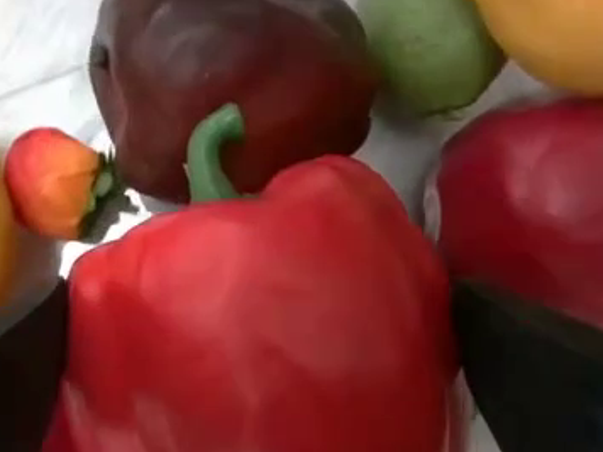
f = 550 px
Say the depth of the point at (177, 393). 8.6 cm.
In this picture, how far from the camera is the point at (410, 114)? 20.0 cm.
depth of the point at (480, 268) 15.5 cm.
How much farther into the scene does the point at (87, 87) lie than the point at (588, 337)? 9.3 cm.
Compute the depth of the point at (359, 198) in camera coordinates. 10.1 cm.
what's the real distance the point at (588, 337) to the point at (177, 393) 6.1 cm.
